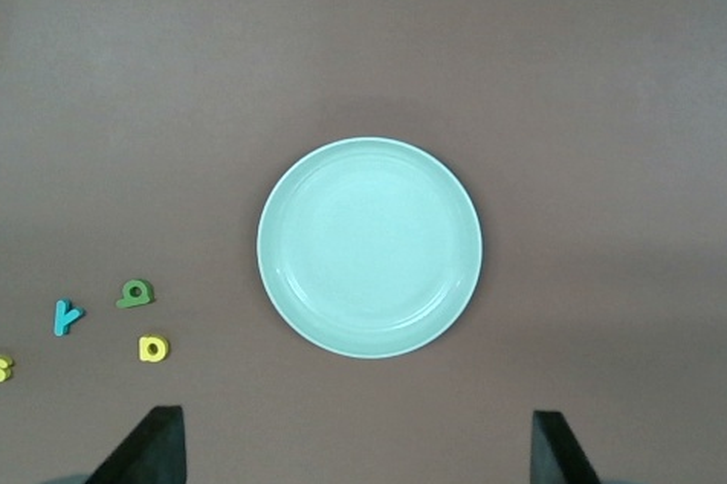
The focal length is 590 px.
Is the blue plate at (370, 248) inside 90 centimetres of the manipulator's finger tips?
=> Yes.
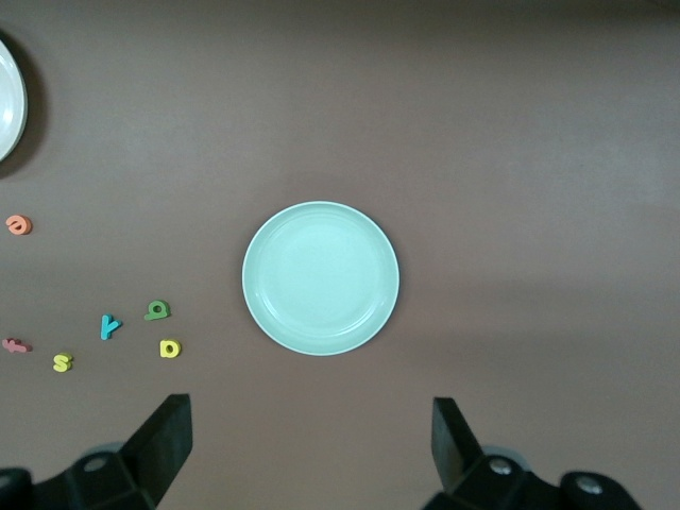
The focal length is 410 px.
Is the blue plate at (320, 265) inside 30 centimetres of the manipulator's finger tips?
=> No.
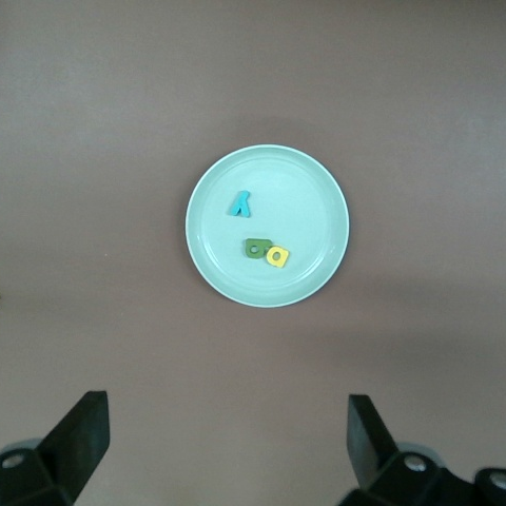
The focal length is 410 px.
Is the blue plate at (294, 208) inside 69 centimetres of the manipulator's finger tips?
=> Yes.
